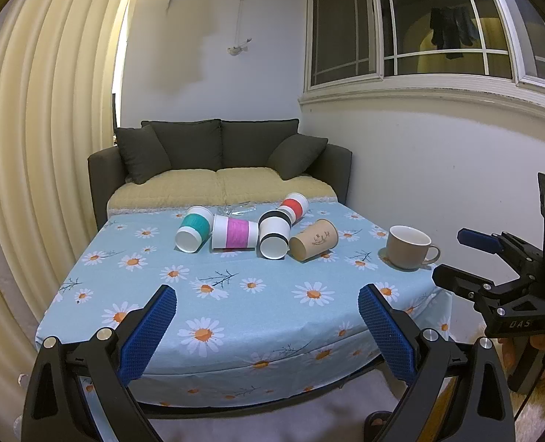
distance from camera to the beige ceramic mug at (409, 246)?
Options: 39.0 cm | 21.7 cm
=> 39.0 cm
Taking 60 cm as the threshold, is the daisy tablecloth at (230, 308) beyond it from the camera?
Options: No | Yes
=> No
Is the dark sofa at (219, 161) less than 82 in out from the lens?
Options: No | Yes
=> Yes
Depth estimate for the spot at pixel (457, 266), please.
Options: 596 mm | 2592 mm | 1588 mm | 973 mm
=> 596 mm
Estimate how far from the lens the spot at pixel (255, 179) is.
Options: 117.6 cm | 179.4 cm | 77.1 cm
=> 117.6 cm
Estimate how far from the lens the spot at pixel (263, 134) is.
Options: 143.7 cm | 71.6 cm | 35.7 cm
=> 143.7 cm
